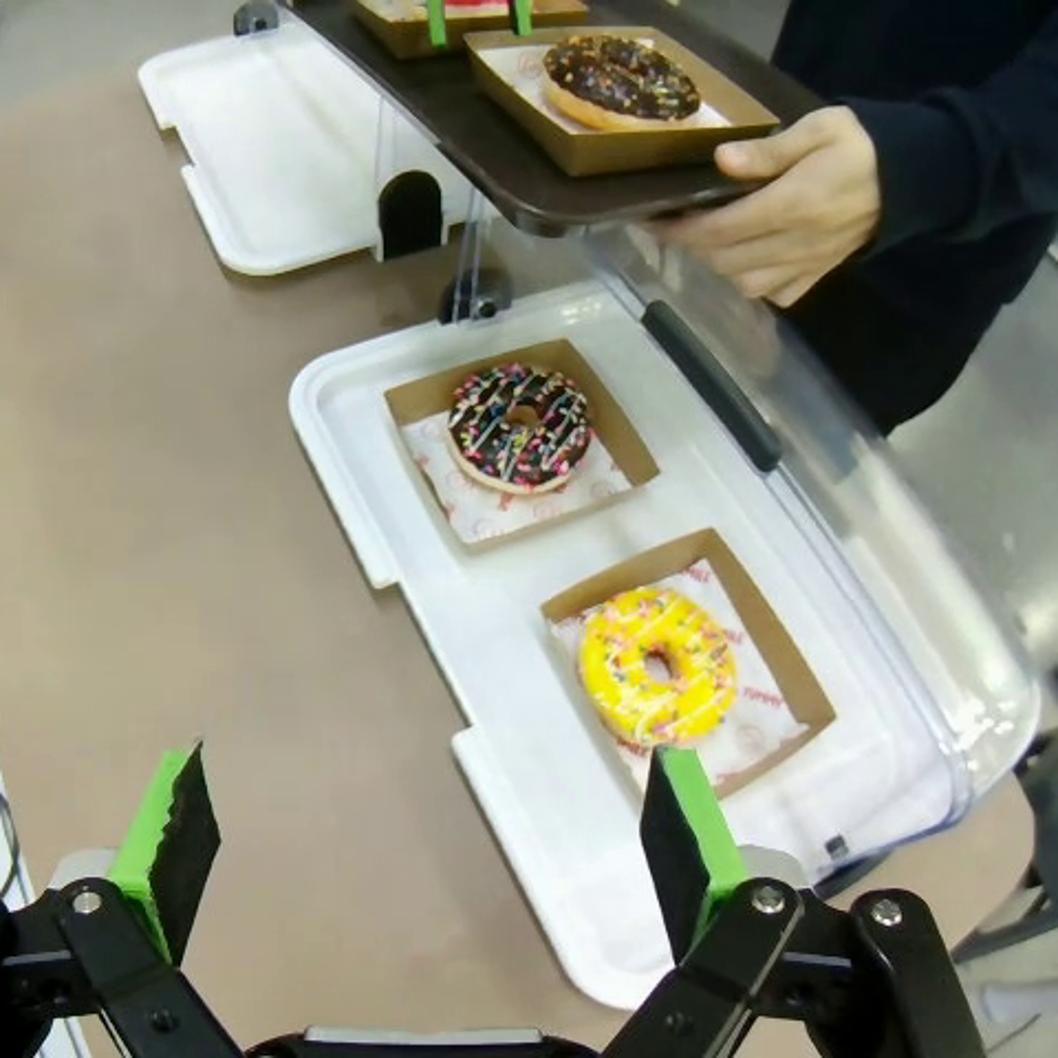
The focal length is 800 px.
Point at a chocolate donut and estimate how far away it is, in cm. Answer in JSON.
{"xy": [521, 428], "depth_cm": 50.4}
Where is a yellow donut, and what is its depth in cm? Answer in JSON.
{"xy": [646, 622], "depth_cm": 43.5}
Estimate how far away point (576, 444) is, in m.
0.50
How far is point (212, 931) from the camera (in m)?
0.39
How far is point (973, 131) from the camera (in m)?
0.32
